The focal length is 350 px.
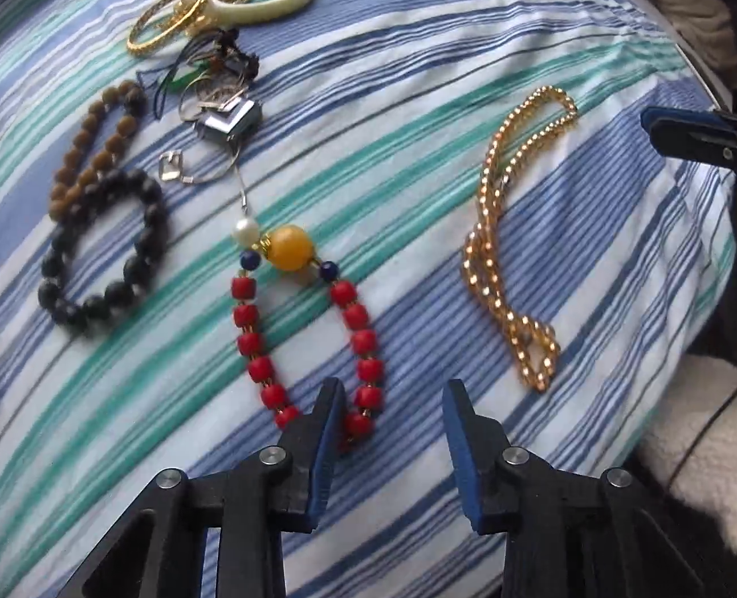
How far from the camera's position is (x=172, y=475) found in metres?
0.07

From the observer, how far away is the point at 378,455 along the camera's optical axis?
12.0cm

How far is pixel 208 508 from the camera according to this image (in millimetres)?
64

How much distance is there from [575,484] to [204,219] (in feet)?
0.51

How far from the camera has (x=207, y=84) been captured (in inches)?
5.62

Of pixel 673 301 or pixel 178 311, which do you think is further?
pixel 673 301

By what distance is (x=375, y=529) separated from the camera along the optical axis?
112 mm

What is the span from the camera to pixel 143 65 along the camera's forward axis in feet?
0.48

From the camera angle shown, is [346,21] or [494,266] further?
[346,21]

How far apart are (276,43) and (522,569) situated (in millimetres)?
238

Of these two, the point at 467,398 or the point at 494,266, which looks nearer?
the point at 467,398

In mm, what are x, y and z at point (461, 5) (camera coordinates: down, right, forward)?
(-219, 64, 187)

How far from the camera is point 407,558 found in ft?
0.36

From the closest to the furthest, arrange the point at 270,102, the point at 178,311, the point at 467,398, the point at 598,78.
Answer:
the point at 467,398
the point at 178,311
the point at 270,102
the point at 598,78

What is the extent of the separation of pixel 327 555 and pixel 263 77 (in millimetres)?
220

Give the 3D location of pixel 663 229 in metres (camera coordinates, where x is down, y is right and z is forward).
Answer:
(-0.044, 0.185, 0.161)

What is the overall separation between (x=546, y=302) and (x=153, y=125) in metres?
0.21

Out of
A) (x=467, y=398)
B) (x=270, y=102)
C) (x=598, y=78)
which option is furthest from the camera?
(x=598, y=78)

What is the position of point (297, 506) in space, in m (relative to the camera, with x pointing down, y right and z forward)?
(0.045, -0.016, 0.066)

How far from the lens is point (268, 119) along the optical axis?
0.14 metres

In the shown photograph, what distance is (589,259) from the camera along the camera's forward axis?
149mm

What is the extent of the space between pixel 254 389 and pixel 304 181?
0.09m

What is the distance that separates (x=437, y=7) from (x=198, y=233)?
221 mm
